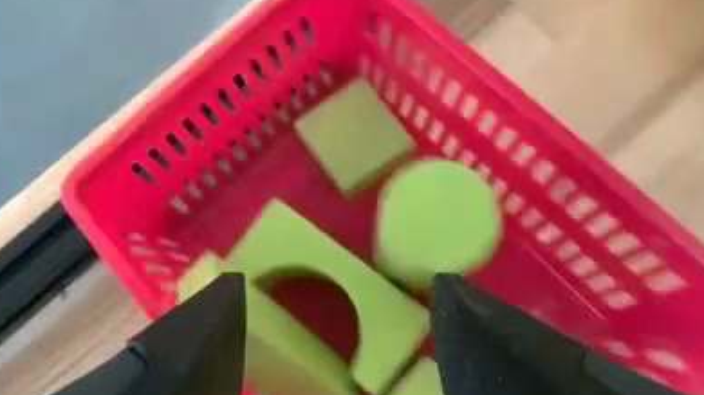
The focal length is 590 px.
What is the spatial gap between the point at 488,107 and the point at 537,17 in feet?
0.263

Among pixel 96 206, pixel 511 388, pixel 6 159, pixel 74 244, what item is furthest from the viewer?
pixel 6 159

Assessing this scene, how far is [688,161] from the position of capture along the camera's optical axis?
21.0cm

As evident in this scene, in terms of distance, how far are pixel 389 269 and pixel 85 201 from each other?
0.294 ft

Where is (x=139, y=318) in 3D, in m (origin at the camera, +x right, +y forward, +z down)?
(-0.078, 0.208, 0.045)

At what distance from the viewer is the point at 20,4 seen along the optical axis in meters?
1.164

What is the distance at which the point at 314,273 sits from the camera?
0.182 m

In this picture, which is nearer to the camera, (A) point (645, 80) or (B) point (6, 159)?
(A) point (645, 80)

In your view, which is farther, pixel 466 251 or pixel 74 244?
pixel 74 244

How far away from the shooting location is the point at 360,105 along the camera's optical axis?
8.05 inches

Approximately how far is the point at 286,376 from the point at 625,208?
0.099 m

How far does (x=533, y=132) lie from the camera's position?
161mm

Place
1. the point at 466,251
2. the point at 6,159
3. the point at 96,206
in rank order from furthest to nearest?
the point at 6,159, the point at 96,206, the point at 466,251

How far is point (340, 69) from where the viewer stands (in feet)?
0.690

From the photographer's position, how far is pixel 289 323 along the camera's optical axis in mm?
170

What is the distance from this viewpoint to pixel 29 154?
1083 mm

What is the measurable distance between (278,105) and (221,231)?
0.164ft

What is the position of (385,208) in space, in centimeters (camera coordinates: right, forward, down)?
(0.8, 14.8, 0.3)

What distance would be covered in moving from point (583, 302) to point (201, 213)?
5.27 inches

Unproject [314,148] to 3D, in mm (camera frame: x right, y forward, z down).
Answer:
(-13, 203, -17)

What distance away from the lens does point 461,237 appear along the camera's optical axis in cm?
14.5

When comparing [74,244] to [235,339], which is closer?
[235,339]

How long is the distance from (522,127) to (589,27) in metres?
0.087
